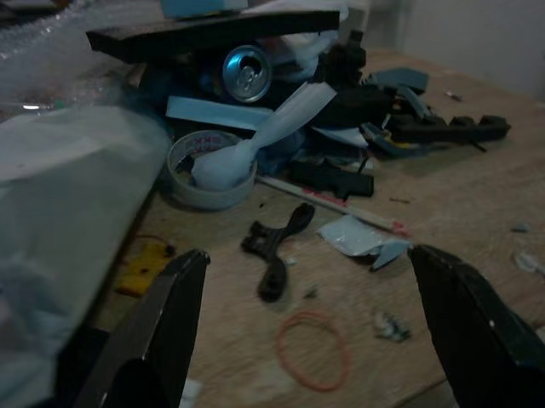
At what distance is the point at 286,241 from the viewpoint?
11.55 inches

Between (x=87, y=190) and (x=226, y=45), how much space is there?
204 mm

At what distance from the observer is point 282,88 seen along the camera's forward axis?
39.7cm

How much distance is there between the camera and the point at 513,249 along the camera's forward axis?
0.988 ft

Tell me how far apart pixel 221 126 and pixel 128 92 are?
0.099m

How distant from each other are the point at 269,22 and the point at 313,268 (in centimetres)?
23.9

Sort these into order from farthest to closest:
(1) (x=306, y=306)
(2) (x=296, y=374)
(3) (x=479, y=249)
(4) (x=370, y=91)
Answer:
(4) (x=370, y=91) > (3) (x=479, y=249) > (1) (x=306, y=306) > (2) (x=296, y=374)

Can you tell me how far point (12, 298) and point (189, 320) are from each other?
0.113m

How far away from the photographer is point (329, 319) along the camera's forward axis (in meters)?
0.235

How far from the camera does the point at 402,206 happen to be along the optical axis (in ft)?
1.121

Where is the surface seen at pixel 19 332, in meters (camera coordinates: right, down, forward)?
(-0.113, 0.057, 0.152)

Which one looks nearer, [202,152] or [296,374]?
[296,374]

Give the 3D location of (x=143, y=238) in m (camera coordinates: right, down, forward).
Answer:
(-0.109, 0.029, 0.284)

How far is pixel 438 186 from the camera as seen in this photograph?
37.5 centimetres

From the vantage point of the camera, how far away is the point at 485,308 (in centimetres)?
7.4

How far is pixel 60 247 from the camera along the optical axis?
0.580 feet

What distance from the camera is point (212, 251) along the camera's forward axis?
0.279 metres

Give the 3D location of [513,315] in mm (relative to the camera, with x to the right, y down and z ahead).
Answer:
(49, 24, 73)

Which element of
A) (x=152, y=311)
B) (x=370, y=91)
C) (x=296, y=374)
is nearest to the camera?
(x=152, y=311)

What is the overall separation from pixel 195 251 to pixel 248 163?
0.227 metres

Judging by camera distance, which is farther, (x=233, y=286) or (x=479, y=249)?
(x=479, y=249)

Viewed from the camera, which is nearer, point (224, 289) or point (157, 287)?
point (157, 287)

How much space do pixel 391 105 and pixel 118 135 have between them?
360 millimetres
